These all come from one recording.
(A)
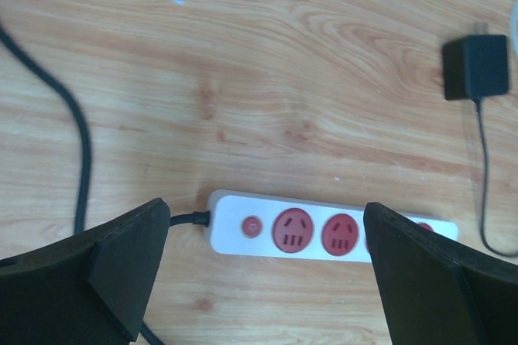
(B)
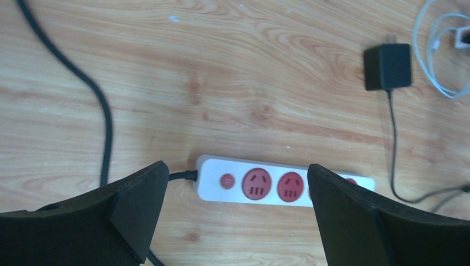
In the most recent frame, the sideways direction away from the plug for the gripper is left.
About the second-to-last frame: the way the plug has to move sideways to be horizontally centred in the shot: left.
